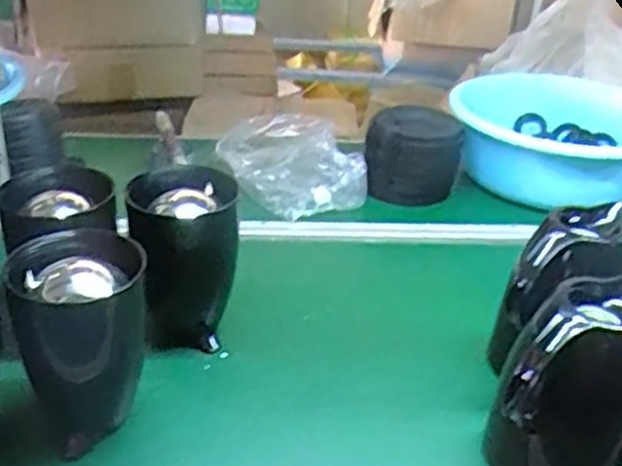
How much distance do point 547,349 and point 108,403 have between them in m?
0.420

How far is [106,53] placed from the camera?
5.732 ft

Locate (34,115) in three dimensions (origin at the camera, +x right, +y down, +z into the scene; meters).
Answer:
(-0.424, -0.181, 1.098)

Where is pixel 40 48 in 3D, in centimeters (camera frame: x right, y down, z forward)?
(-64.2, -43.9, 170.3)

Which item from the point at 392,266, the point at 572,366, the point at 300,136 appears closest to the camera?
the point at 572,366

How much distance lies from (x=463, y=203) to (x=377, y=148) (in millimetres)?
193

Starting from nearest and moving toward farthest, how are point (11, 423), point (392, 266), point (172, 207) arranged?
point (11, 423), point (172, 207), point (392, 266)

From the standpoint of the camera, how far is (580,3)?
1938 mm

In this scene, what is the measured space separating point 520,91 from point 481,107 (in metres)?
0.083

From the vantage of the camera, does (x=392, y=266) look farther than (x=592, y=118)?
No

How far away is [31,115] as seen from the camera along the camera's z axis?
109.1 cm

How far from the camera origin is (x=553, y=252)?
77.2cm

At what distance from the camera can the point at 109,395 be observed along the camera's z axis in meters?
0.726

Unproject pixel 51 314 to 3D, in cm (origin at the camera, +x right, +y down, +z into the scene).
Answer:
(-24.5, 7.7, 67.4)

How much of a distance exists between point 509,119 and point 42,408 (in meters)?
1.056

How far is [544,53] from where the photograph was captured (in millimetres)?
2061

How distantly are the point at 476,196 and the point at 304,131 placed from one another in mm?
321

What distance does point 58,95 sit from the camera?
1.733m

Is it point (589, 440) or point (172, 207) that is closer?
point (589, 440)

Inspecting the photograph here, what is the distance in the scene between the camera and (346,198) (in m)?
1.196

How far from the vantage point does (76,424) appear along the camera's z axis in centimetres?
72.0

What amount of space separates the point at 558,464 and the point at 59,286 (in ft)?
1.618

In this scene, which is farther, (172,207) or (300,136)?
(300,136)
